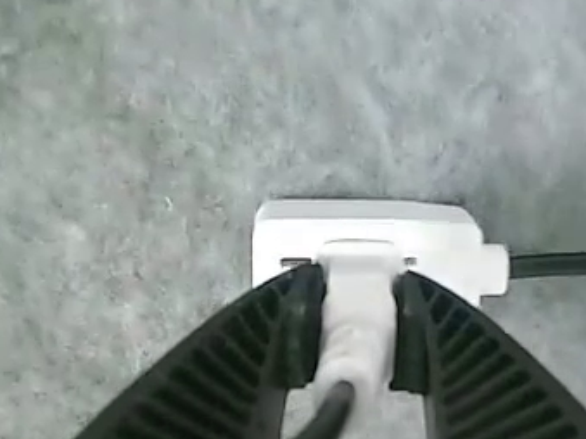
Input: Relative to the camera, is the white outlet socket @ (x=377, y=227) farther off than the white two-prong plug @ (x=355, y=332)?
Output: Yep.
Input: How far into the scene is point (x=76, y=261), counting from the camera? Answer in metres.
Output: About 0.19 m.
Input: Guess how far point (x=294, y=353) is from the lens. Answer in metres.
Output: About 0.11 m.
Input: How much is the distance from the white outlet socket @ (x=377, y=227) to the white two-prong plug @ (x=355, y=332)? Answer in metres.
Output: About 0.04 m.
